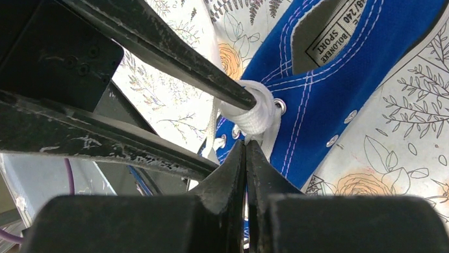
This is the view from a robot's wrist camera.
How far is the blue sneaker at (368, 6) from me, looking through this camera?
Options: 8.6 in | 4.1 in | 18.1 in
4.1 in
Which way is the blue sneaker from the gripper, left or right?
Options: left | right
right
